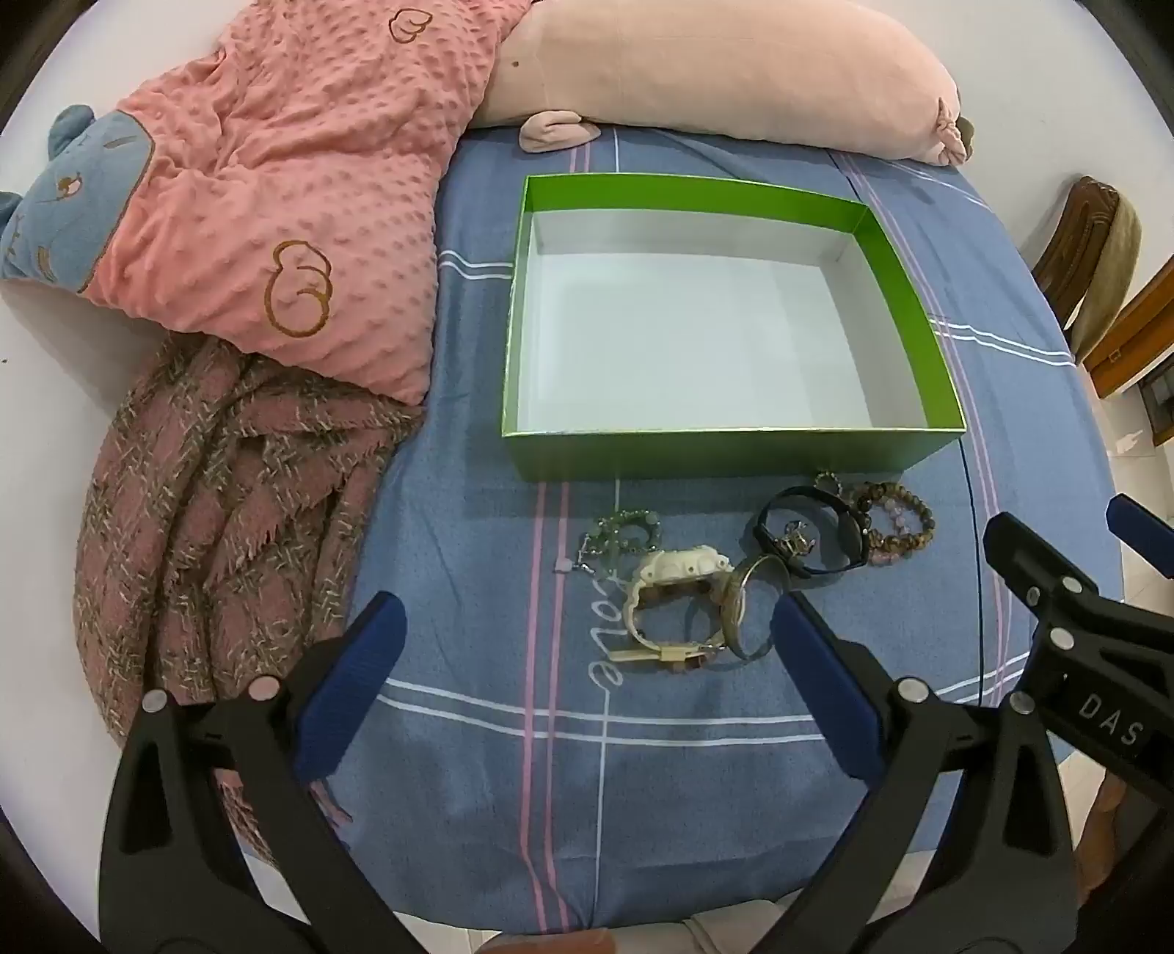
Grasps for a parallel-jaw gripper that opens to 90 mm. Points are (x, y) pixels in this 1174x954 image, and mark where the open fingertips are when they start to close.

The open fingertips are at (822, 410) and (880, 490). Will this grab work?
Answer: Yes

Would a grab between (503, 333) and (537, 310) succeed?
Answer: No

